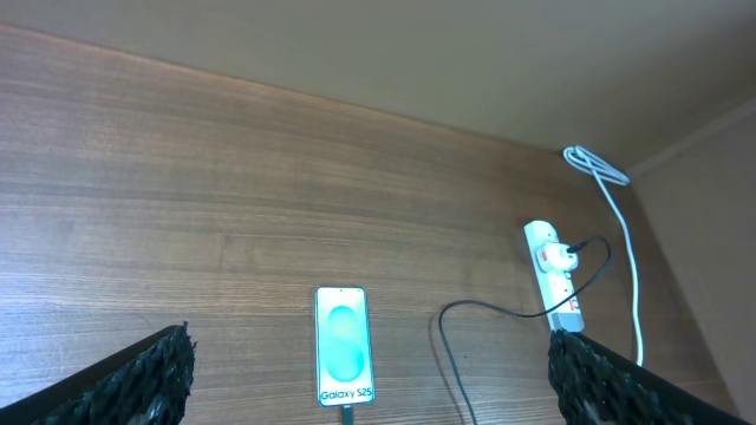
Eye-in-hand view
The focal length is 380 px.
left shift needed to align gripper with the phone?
yes
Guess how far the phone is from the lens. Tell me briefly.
Estimated at 49.7 cm.
